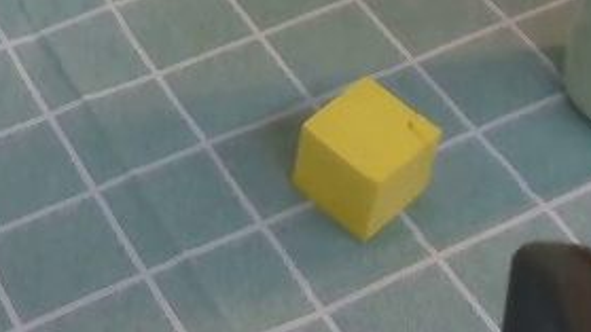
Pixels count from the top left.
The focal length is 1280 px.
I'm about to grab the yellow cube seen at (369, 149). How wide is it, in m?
0.050
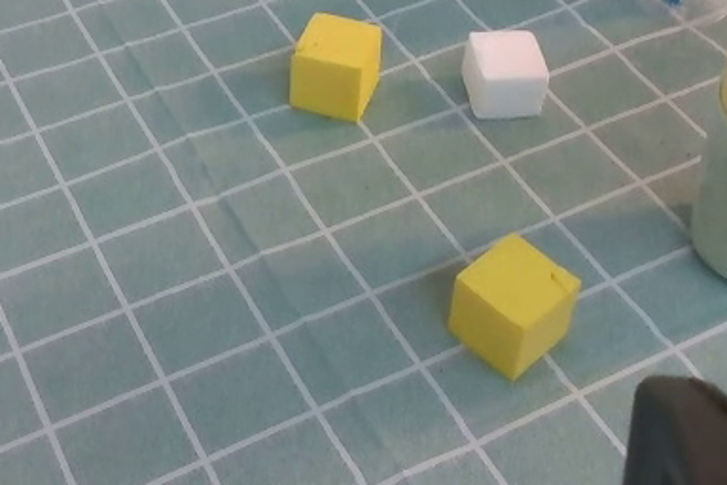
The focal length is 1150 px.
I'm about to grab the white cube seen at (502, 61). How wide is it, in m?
0.043
